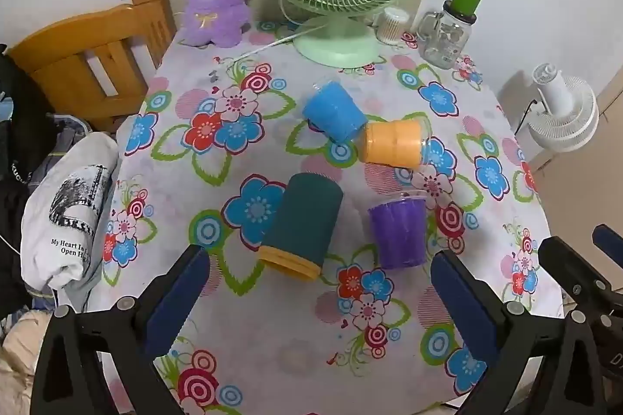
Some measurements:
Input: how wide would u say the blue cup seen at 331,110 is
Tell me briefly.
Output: Around 7.5 cm, I'd say.
